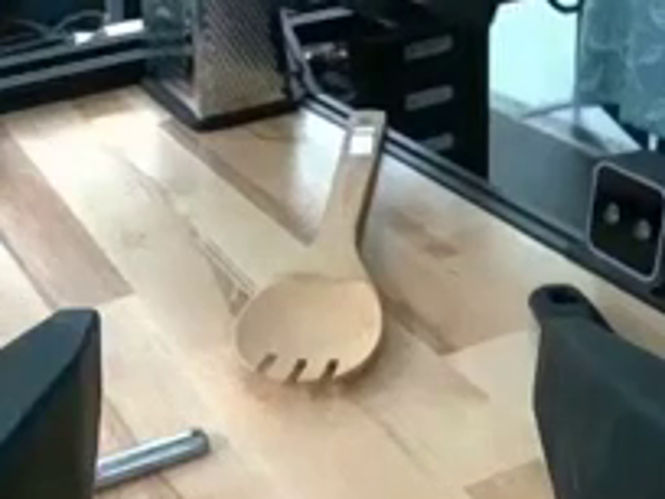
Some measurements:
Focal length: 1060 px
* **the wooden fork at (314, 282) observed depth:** 481mm.
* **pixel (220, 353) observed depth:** 450mm.
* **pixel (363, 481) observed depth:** 371mm.
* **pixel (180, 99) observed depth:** 718mm.
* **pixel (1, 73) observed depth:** 774mm.
